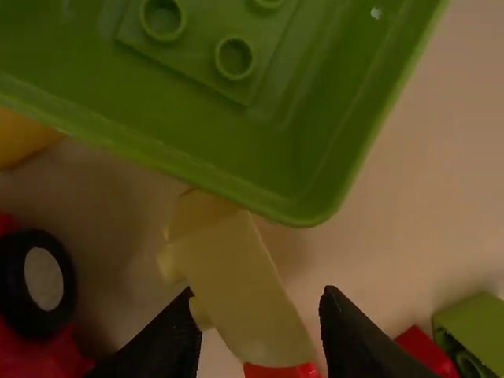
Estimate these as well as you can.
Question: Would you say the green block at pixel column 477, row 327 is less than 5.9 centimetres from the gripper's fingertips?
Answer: no

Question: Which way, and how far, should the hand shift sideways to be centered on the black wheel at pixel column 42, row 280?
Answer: 0.06 metres left

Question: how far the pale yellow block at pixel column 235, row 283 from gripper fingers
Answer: approx. 0.03 metres

